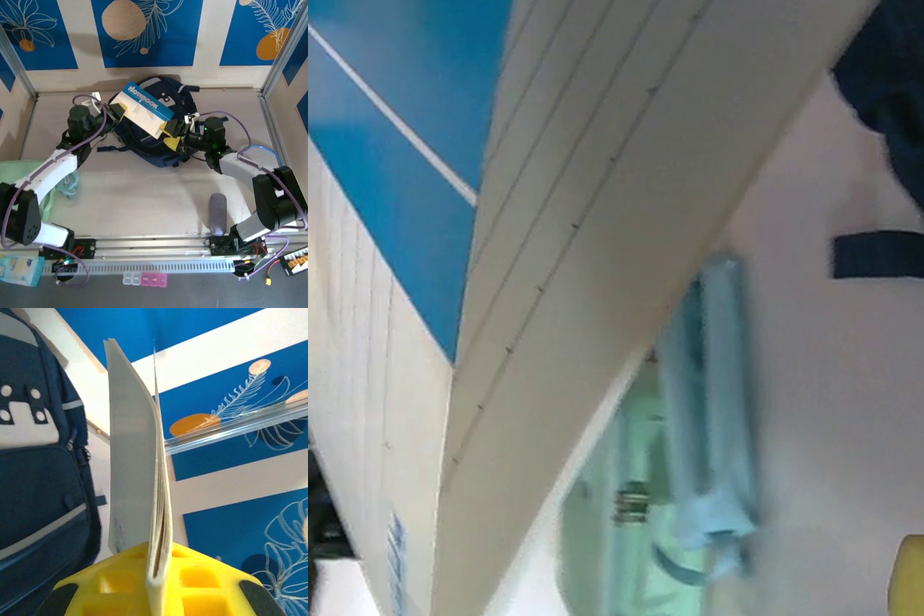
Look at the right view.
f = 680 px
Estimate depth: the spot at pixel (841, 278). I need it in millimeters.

399

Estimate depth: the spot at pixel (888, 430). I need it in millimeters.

352

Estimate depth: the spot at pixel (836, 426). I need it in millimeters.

397

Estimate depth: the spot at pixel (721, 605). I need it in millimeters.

536

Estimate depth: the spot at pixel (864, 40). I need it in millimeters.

293

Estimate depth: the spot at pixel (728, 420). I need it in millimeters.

477

